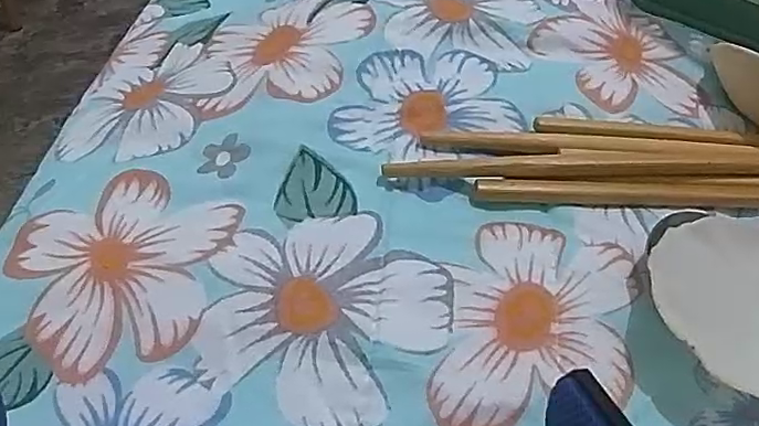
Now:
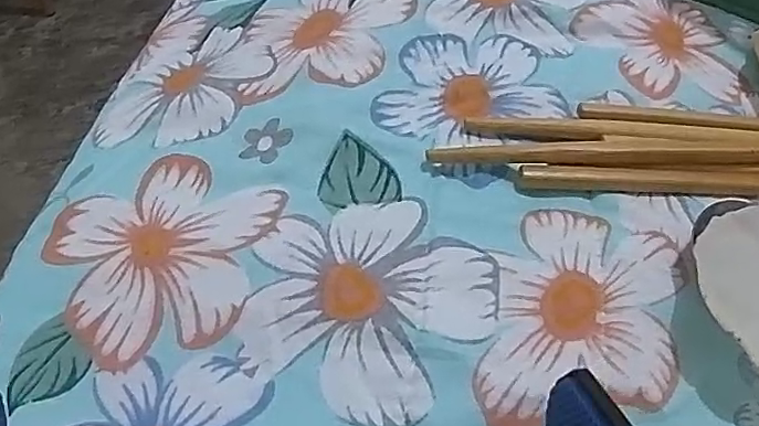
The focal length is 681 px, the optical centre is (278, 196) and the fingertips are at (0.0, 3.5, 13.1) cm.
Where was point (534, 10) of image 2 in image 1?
[491, 25]
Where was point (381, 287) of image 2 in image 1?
[336, 300]
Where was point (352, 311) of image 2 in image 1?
[307, 324]
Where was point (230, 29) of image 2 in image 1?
[190, 45]
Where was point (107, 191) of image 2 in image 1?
[68, 205]
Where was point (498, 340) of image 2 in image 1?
[452, 351]
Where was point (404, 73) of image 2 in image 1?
[362, 88]
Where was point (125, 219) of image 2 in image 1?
[84, 233]
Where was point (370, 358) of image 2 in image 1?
[325, 369]
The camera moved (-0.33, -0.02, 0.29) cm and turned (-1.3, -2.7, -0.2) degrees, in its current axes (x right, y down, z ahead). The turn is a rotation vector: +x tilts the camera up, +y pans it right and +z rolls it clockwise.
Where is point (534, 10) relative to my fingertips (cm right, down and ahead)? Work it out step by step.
In image 1: (491, 25)
Lens distortion: too large to triangulate
Estimated depth ≈ 24.5 cm
Right of the camera ≈ 10.0 cm
Down from the camera ≈ -7.2 cm
From the fingertips = (right, down, depth) − fingertips = (10.0, -7.2, 24.5) − (0.0, 3.5, 13.1) = (10.0, -10.7, 11.4) cm
Is that point where the fingertips would close? no
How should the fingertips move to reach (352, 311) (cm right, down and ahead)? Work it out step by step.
In image 1: (307, 324)
Lens distortion: too large to triangulate
Estimated depth ≈ 17.6 cm
Right of the camera = (x − centre x) × depth / focal length = (352 − 278) × 17.6 / 681 = 1.9 cm
Down from the camera = (y − centre y) × depth / focal length = (311 − 196) × 17.6 / 681 = 3.0 cm
From the fingertips = (right, down, depth) − fingertips = (1.9, 3.0, 17.6) − (0.0, 3.5, 13.1) = (1.9, -0.5, 4.5) cm
Is that point where the fingertips would close? no
